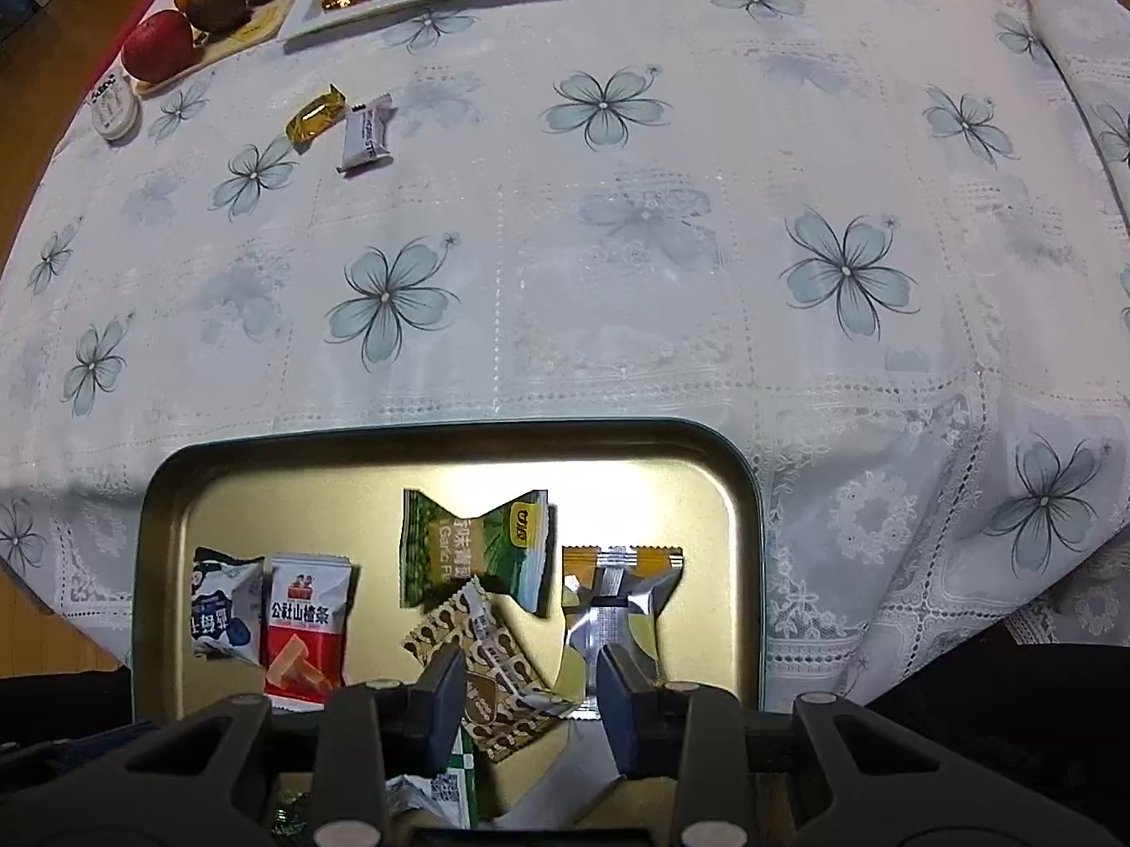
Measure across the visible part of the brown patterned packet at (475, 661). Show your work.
Actual size ≈ 7.2 cm
Opposite edges: (436, 607), (533, 739)
Size in the image = √((533 − 436)² + (739 − 607)²) = 164 px
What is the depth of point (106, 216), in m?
0.42
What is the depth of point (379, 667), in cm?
28.9
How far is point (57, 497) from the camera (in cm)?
37.5
